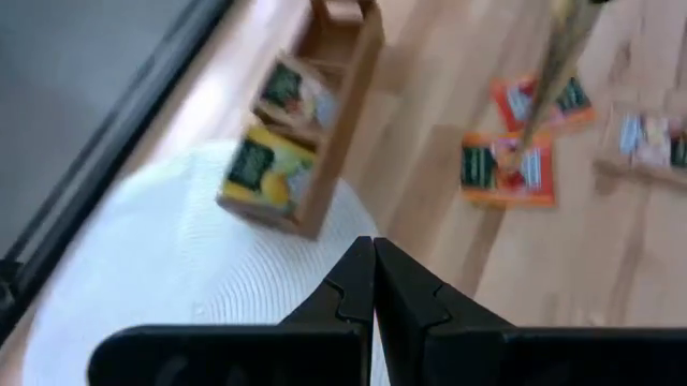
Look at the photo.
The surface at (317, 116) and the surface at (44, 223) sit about 0.350 m from each other.
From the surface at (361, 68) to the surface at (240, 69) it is 0.170 m.
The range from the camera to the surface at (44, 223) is 0.400 m.
